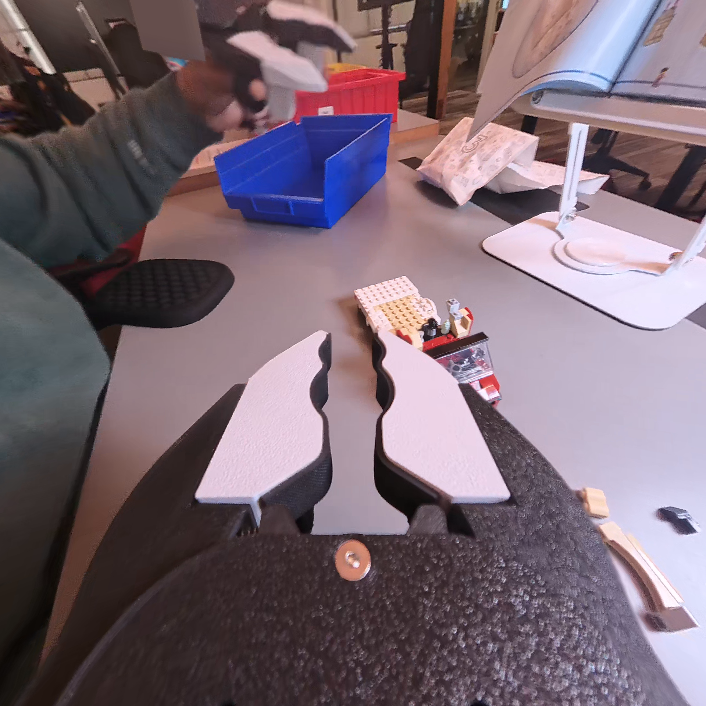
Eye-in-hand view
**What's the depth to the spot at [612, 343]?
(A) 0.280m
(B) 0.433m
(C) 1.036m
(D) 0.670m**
A

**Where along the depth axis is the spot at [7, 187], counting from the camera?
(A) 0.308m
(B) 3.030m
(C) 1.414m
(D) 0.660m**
A

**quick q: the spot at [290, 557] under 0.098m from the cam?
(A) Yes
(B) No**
A

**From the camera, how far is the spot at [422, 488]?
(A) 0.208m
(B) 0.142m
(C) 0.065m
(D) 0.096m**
C

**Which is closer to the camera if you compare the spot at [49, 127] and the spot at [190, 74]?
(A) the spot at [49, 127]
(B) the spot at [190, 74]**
B

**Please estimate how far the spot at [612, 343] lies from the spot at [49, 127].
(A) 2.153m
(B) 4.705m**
B

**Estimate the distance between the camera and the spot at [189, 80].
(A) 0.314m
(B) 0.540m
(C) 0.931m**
A

